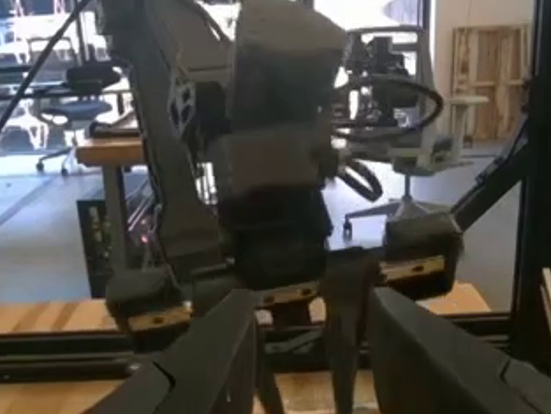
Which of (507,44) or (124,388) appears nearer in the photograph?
(124,388)

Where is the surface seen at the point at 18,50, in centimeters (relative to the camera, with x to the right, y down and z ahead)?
(-188.2, -114.7, 411.0)

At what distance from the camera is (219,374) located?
0.233ft

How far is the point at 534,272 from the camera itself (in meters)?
0.569

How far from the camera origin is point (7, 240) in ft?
10.558

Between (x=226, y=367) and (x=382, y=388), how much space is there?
0.114 feet

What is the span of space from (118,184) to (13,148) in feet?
9.687

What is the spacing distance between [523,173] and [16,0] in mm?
4314

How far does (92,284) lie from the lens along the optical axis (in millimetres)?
2462

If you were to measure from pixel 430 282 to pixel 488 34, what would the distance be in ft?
13.962

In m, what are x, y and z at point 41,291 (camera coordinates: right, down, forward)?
(-1.069, 0.386, 2.579)

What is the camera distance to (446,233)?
302mm

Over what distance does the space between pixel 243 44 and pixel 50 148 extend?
4.388 metres

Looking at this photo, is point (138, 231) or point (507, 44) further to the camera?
point (507, 44)

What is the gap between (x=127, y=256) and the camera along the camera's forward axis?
2011 mm

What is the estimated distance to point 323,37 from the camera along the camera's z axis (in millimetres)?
310

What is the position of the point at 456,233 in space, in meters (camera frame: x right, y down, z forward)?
(0.096, 0.014, 0.303)

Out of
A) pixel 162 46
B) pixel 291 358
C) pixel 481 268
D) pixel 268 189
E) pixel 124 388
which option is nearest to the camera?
pixel 124 388

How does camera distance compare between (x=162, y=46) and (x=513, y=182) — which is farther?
(x=513, y=182)

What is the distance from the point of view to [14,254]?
3.012m

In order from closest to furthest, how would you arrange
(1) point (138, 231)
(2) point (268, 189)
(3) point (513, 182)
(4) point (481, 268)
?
(2) point (268, 189)
(3) point (513, 182)
(1) point (138, 231)
(4) point (481, 268)

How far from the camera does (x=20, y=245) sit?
122.77 inches

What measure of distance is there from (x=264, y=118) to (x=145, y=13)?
0.769 ft
